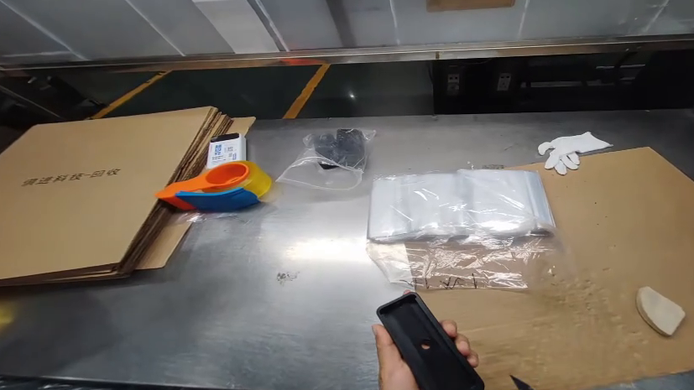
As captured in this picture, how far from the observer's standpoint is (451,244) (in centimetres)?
39.0

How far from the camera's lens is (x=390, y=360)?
0.223 m

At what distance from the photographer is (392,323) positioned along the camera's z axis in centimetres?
25.9

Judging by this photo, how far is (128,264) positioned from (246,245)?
17.7cm

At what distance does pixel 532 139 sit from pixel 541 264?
0.365 m

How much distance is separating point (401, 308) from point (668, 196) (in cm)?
51.9

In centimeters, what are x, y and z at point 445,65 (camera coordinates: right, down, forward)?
(28.3, -49.0, 74.3)

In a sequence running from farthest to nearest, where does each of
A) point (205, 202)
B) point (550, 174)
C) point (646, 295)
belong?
point (205, 202) > point (550, 174) > point (646, 295)

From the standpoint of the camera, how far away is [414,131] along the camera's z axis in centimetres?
61.2

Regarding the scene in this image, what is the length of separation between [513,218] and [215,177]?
0.552 metres

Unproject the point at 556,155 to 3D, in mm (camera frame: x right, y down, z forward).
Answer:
(413, -108, 446)

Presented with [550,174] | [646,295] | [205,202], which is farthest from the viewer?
[205,202]

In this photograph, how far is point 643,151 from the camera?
39.6 cm

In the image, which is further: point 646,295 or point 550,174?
point 550,174

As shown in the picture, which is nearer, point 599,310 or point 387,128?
point 599,310

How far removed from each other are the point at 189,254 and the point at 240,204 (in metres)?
0.138

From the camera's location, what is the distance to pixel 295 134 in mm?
734

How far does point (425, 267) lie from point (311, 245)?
0.203m

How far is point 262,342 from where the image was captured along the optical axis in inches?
15.77

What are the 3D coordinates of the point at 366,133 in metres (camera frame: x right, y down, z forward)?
(0.053, -0.189, 0.645)

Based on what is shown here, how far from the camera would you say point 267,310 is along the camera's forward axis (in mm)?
432

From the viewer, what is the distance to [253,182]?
59.5 centimetres

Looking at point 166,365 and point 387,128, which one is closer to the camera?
point 166,365
